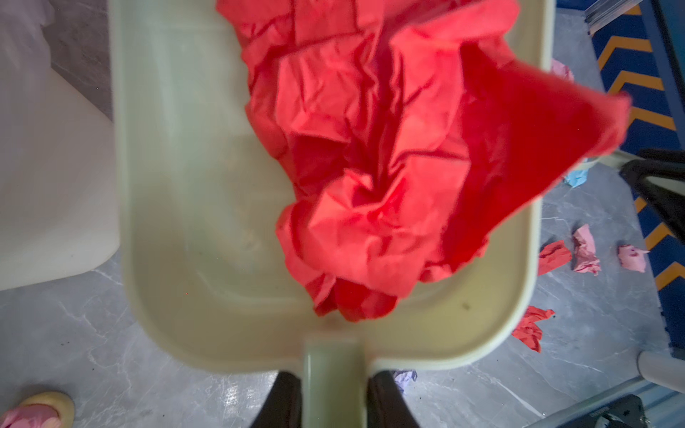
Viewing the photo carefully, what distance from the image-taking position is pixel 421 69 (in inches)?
2.54

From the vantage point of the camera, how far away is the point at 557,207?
45.6cm

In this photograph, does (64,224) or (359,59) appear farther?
(64,224)

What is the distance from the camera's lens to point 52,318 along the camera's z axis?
264 millimetres

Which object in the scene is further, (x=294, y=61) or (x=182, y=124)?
(x=182, y=124)

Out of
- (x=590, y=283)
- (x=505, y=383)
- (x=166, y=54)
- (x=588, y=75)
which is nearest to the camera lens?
(x=166, y=54)

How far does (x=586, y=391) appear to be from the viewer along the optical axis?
41.7cm

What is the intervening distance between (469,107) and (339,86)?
0.04 meters

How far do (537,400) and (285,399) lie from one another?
0.54 meters

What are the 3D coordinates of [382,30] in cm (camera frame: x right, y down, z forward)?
(1.4, -4.8, 6.9)

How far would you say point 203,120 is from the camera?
93 mm

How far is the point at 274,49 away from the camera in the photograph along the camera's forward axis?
0.246 feet

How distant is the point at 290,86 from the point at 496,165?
6.2cm

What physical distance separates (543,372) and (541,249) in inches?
7.51

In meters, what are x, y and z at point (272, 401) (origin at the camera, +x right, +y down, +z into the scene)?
(-0.016, 0.047, 0.063)

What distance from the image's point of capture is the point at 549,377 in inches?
15.84

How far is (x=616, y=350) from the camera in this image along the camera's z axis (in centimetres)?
44.3

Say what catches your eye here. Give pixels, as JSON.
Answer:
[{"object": "dustpan", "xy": [192, 222]}]
